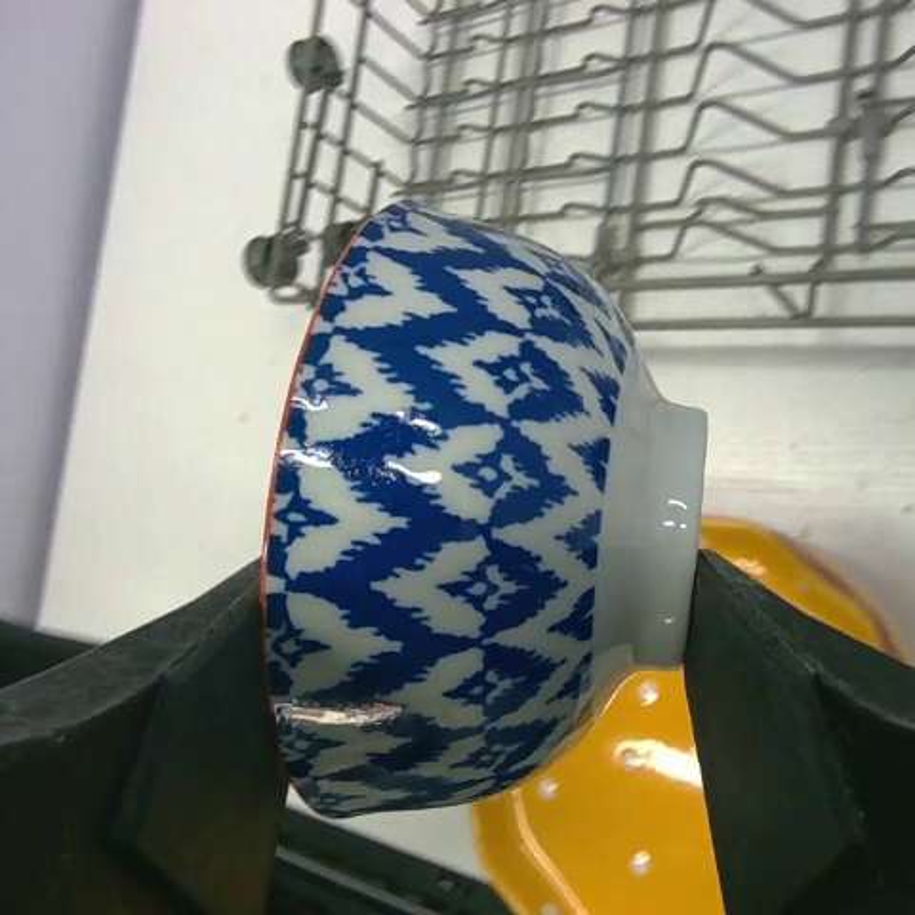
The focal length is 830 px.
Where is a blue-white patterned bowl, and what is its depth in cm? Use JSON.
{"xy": [481, 519], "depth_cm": 11.0}
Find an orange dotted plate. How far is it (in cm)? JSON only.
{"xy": [593, 833], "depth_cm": 35.0}
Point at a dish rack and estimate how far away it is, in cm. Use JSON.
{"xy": [801, 162], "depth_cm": 39.4}
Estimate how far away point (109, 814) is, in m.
0.07
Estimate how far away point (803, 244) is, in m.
0.39
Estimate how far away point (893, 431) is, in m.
0.35
